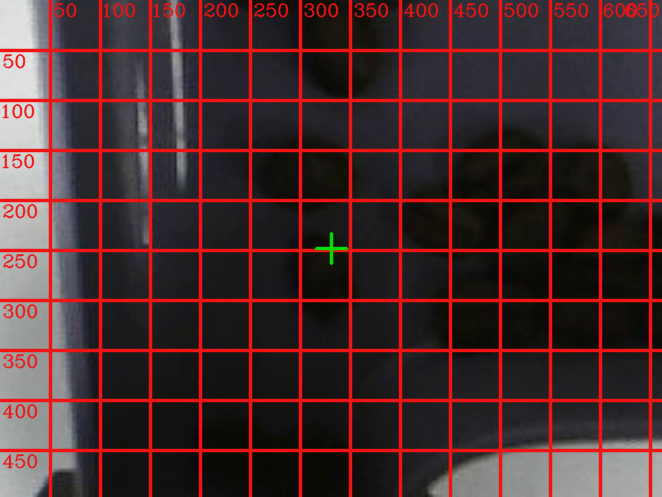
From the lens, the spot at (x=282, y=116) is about 12 centimetres away.
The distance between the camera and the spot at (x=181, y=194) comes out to 12 centimetres.
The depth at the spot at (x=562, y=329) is 12 centimetres.
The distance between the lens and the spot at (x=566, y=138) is 12 centimetres.
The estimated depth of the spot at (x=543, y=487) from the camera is 14 centimetres.
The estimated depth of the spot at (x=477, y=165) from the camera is 12 centimetres.
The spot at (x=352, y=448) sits 13 centimetres from the camera.
